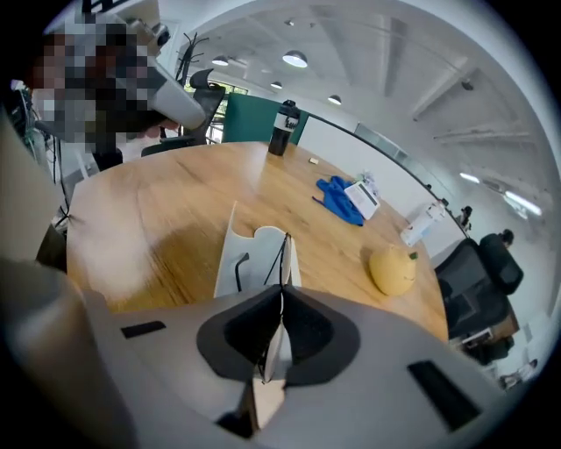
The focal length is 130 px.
Prompt: Could you check which is nearer to the camera, the case seen at (261, 253) or point (266, 161)?
Response: That's the case seen at (261, 253).

Prompt: Point (346, 294) is how far from the case seen at (261, 253)?
Response: It's about 141 mm.

Prompt: Point (177, 152) or point (359, 163), which one's closer?
Response: It looks like point (177, 152) is nearer.

Prompt: Is the distance from the camera to point (278, 177) greater than the distance to point (166, 204)? True or false?
Response: true

Prompt: depth check: point (195, 255) beyond point (346, 294)? True or false?
Response: false

